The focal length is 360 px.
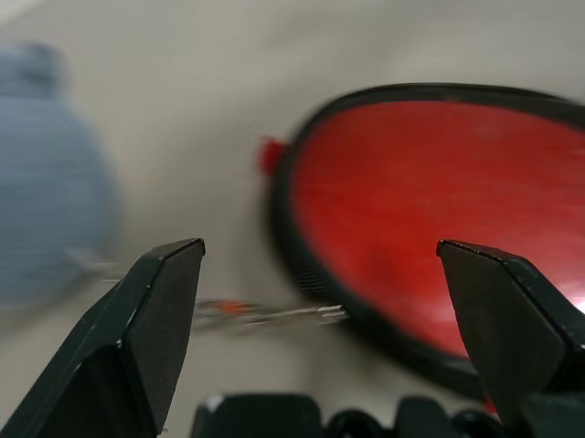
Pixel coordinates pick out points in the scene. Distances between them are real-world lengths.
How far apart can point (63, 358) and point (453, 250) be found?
0.295ft

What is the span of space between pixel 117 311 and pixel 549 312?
0.251 ft

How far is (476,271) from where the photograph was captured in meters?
0.084

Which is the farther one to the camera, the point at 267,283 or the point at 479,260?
the point at 267,283

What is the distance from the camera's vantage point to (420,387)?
4.84 inches

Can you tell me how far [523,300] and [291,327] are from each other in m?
0.090

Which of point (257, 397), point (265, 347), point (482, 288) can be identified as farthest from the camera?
point (265, 347)

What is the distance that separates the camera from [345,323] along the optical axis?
0.136 metres

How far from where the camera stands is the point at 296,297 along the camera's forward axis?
0.484 feet

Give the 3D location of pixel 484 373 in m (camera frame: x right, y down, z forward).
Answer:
(0.042, 0.034, 0.079)

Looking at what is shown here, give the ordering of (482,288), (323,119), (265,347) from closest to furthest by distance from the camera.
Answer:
(482,288) → (265,347) → (323,119)

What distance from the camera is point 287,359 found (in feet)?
0.432

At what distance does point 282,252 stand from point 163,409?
0.092 m

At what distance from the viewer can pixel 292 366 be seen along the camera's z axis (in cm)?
13.0

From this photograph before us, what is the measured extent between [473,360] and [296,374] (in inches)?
2.55

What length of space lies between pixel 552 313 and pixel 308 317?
0.093 meters

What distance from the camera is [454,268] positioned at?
0.095 m

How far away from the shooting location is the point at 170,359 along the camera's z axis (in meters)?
0.074

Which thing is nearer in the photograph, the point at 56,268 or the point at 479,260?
the point at 479,260

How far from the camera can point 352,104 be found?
8.05 inches

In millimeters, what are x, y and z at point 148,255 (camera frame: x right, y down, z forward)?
(-31, 8, 78)

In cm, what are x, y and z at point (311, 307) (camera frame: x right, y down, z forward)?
(0.8, 3.5, 14.6)
